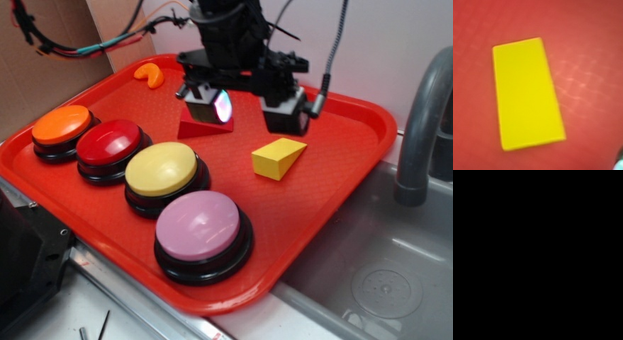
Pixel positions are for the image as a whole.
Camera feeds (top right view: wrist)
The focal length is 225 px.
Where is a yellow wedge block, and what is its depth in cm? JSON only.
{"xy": [526, 94], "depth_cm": 11.5}
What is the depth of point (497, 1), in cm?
14.1
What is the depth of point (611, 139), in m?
0.127
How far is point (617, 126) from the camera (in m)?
0.128
